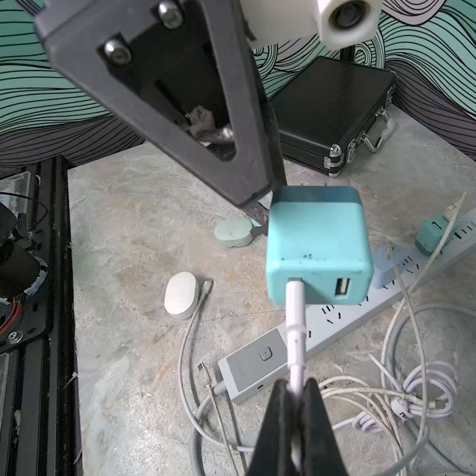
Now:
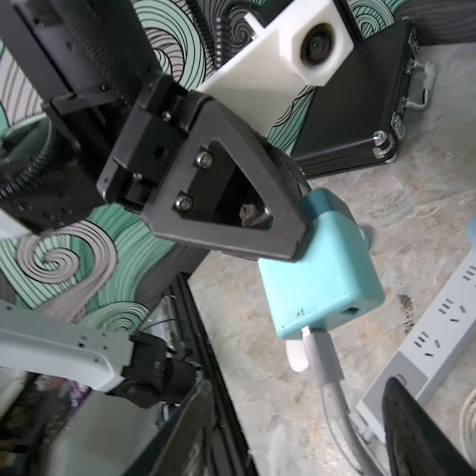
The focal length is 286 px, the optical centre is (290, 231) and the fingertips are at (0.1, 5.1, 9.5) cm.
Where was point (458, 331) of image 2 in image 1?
[328, 331]
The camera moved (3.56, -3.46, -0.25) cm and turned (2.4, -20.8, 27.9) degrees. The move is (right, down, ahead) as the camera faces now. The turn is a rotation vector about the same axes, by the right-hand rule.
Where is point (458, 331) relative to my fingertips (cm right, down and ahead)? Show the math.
Same point in image 1: (328, 331)
Lens distortion: small, but non-square pixels can throw off triangulation
Estimated depth ≈ 29.0 cm
Right of the camera ≈ 17.0 cm
Down from the camera ≈ 9.4 cm
Offset = (right, down, depth) - fingertips = (17.0, 9.4, 29.0) - (0.1, 5.1, 9.5) = (16.9, 4.3, 19.5) cm
Between the fingers? no
